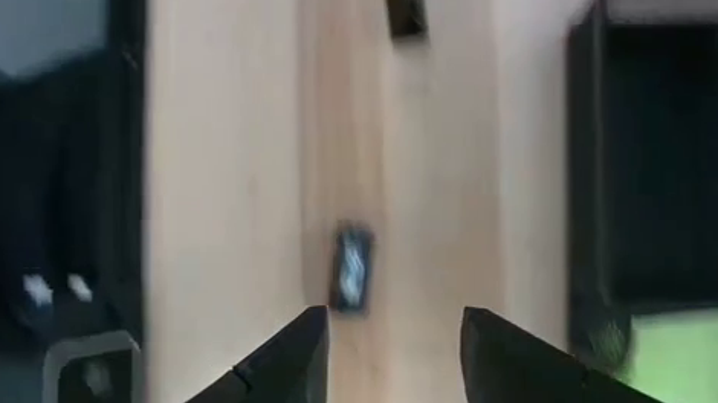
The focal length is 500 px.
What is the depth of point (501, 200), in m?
0.184
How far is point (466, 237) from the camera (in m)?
0.184
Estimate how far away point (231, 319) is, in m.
0.191
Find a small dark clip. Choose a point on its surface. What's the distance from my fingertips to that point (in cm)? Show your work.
Where the fingertips would meet: at (404, 331), depth ≈ 10.9 cm
Small dark clip: at (352, 269), depth ≈ 18.3 cm
Ahead = object depth - fingertip depth = 18.3 - 10.9 = 7.4 cm
Right of the fingertips ≈ -1.2 cm
Down from the fingertips ≈ -1.0 cm
Straight-line distance = √(ahead² + right² + down²) = √(7.4² + (-1.2)² + (-1.0)²) = 7.6 cm
